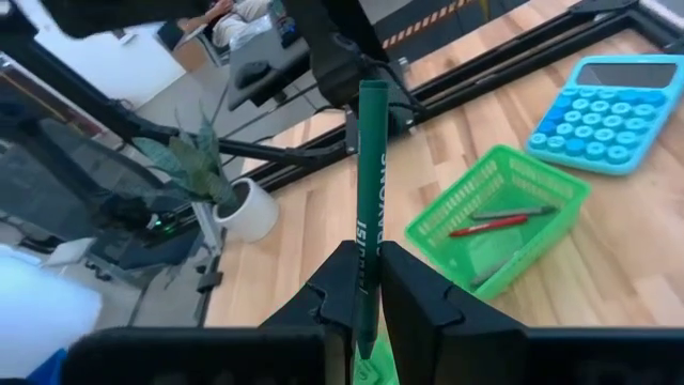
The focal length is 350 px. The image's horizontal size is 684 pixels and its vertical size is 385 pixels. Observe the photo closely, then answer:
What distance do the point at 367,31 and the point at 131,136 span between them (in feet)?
2.053

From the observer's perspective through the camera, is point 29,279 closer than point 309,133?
No

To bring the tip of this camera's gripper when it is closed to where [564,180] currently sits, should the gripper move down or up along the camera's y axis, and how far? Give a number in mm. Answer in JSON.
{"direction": "up", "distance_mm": 33}

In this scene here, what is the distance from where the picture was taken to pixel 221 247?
0.681 meters

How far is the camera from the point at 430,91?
23.15 inches

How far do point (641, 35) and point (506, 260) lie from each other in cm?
34.9

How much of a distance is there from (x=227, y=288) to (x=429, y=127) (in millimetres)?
436

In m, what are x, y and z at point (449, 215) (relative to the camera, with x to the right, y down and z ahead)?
(0.133, 0.025, 0.411)

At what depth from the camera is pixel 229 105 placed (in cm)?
95.0

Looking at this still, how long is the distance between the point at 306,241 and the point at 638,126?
1.444 ft

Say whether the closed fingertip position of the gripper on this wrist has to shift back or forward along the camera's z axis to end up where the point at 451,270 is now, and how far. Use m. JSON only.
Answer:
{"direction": "forward", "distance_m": 0.267}

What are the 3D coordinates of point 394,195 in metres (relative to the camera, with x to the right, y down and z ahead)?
(0.085, 0.001, 0.515)

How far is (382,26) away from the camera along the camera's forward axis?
112.45 inches

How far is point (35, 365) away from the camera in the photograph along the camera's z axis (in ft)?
7.011

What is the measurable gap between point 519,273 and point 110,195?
0.779m

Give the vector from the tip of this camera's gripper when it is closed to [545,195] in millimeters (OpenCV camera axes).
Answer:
(216, -18, 265)

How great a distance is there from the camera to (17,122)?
597 mm

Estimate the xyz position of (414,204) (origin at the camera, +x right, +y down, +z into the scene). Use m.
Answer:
(0.107, 0.014, 0.484)

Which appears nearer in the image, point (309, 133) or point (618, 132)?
point (618, 132)

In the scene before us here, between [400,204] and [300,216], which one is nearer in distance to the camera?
[400,204]

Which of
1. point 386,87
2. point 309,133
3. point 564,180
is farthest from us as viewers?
point 309,133

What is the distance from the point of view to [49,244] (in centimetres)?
241.8

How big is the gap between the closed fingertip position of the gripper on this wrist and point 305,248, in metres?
0.453

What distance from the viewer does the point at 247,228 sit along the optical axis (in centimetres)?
60.6

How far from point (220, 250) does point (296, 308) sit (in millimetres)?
656

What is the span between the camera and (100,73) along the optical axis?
4.360 m

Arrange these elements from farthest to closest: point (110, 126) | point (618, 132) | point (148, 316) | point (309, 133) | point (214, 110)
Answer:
1. point (214, 110)
2. point (148, 316)
3. point (309, 133)
4. point (110, 126)
5. point (618, 132)
